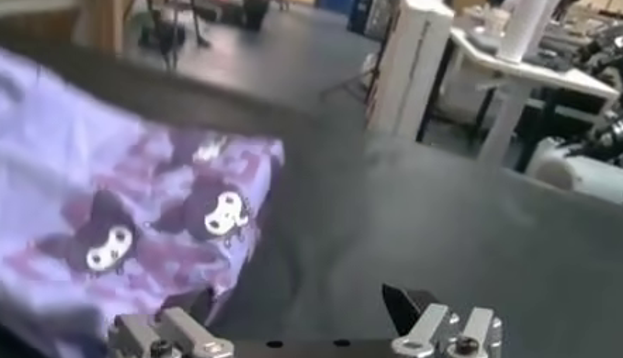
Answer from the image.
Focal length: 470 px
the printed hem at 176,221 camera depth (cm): 24.4
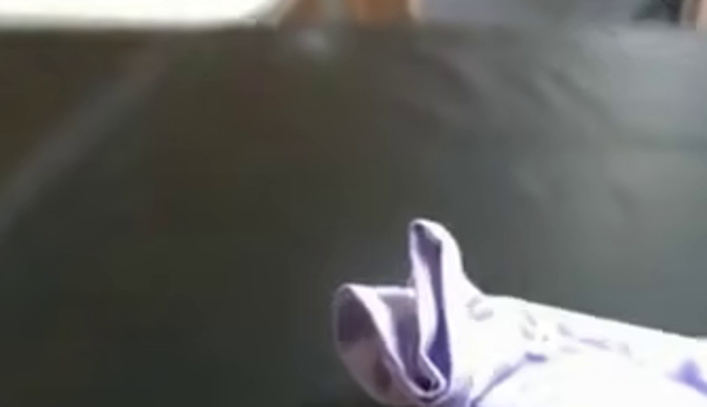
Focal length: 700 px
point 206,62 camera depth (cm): 59.2
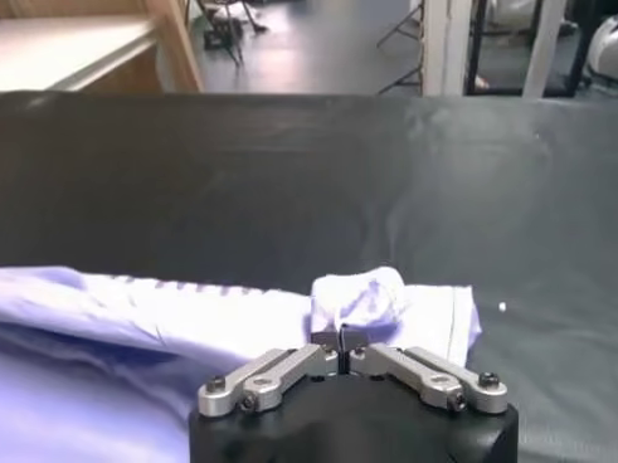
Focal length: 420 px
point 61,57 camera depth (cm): 100.1
